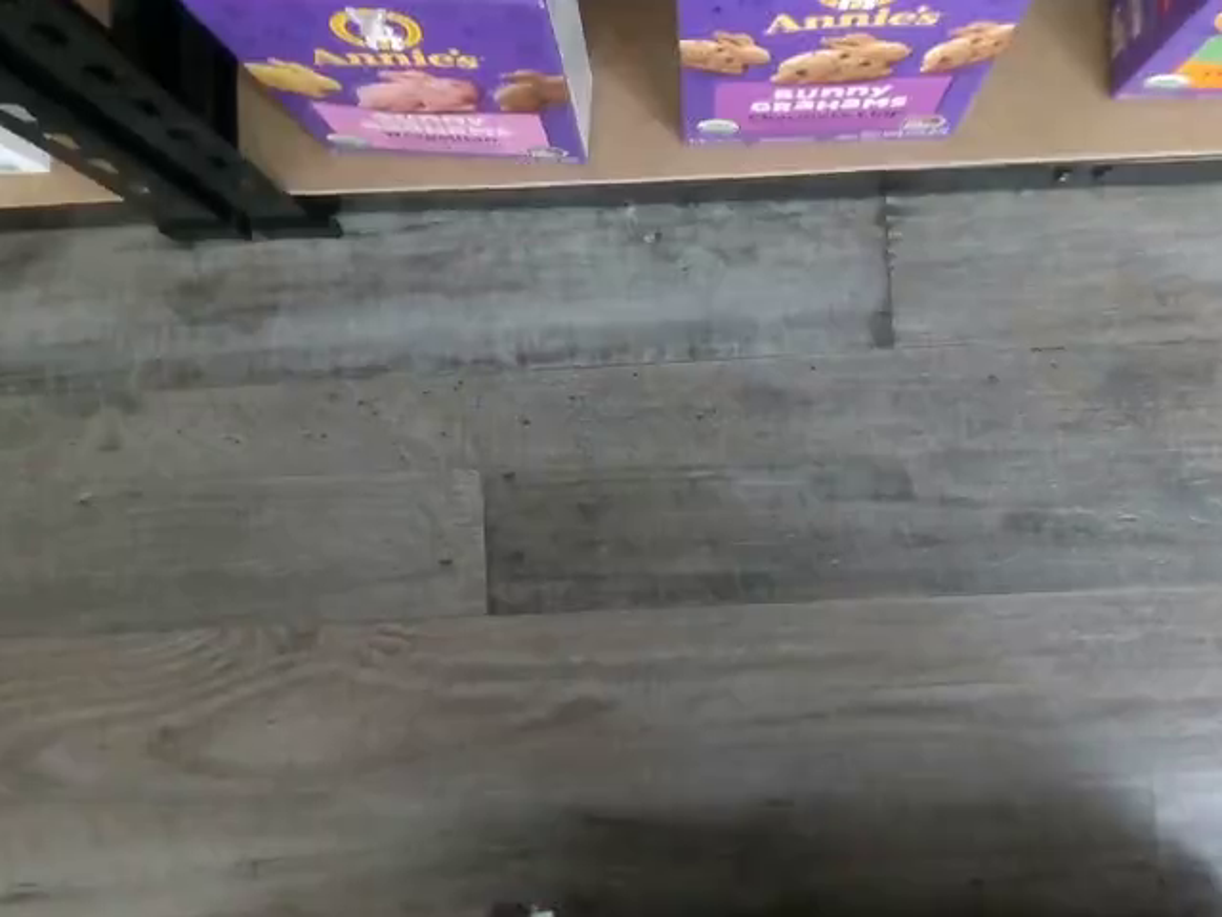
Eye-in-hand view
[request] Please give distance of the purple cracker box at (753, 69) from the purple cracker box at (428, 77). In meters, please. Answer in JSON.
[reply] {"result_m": 0.140}
